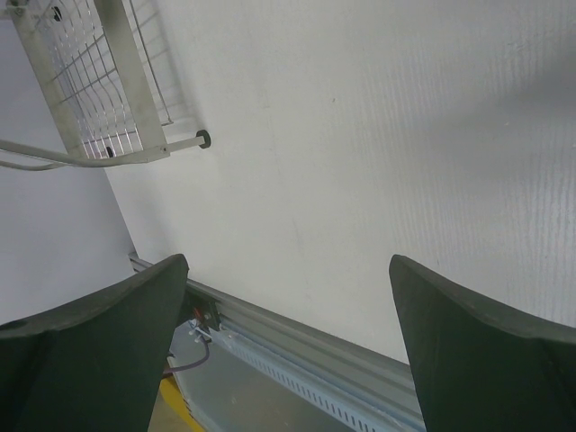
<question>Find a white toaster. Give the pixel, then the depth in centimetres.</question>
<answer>Can't see any white toaster.</answer>
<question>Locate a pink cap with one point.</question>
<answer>Not in the image.</answer>
